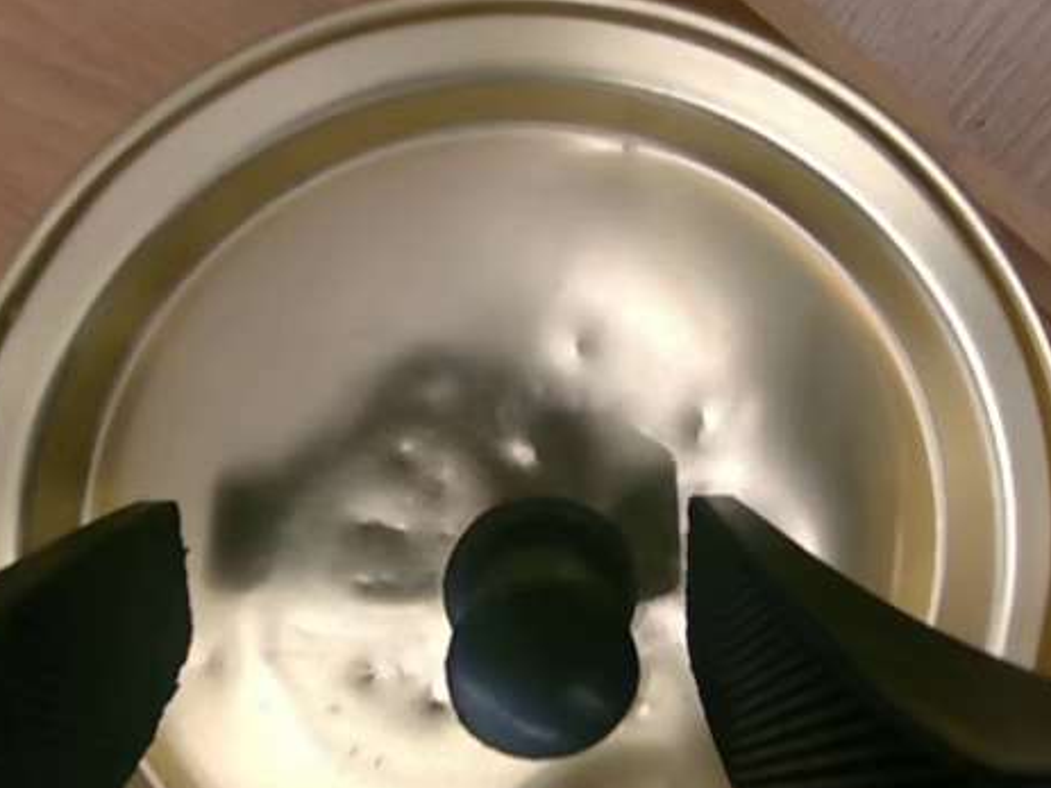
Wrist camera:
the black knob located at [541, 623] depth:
10.3 cm
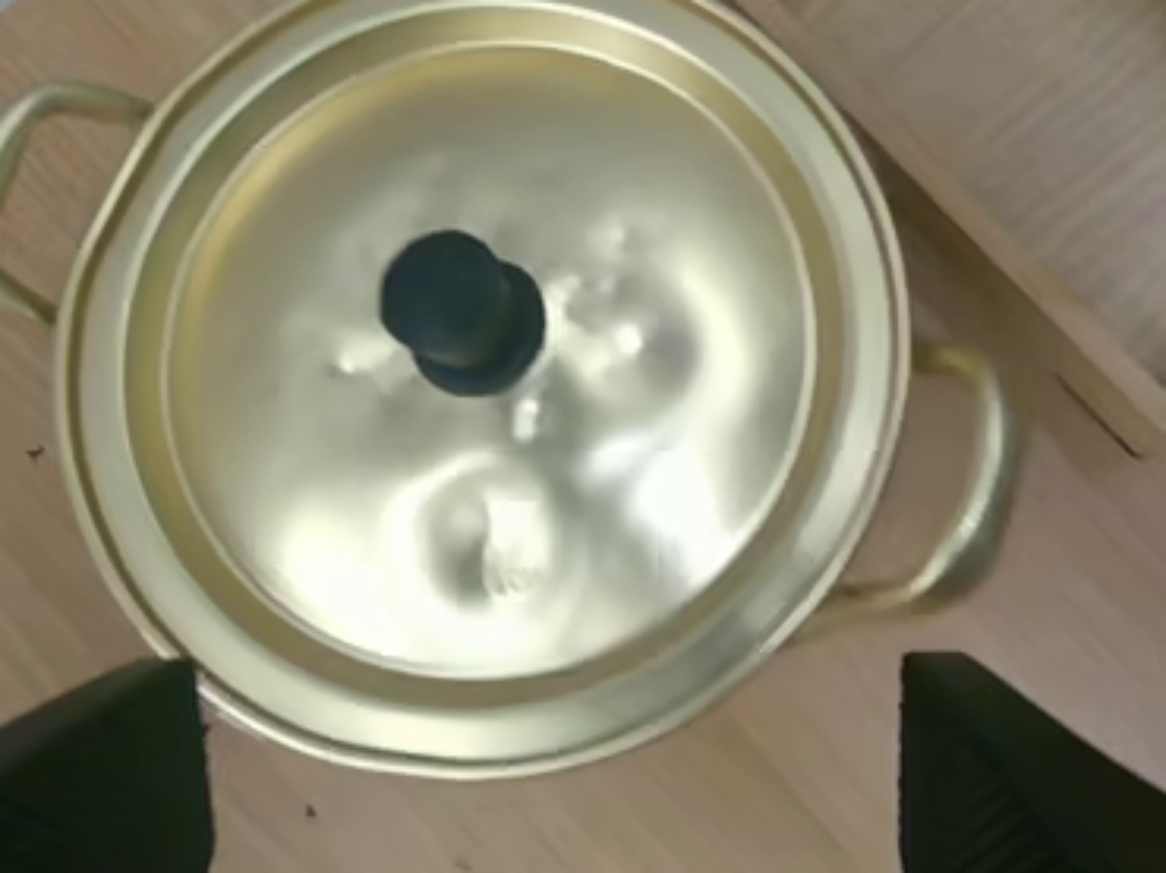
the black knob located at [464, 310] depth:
21.6 cm
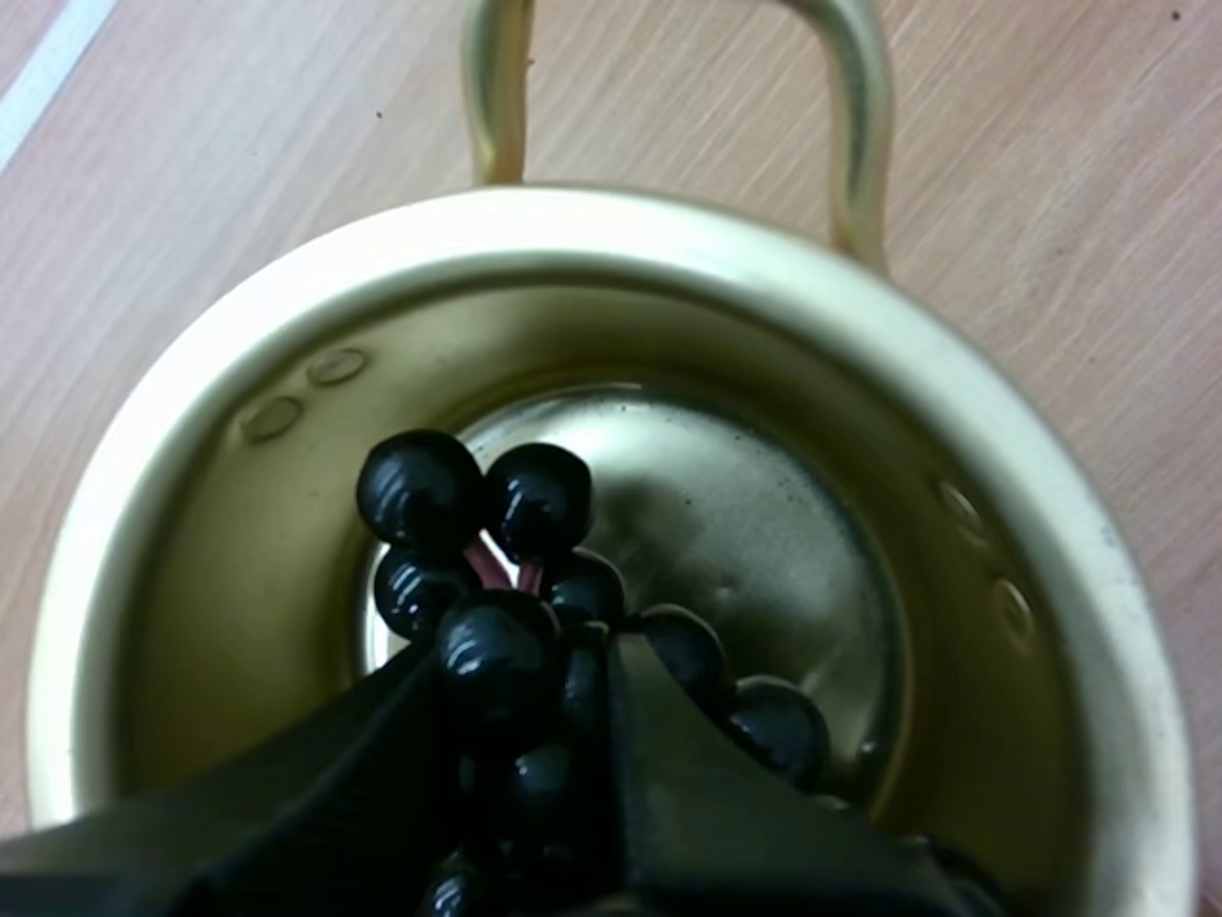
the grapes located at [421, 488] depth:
11.6 cm
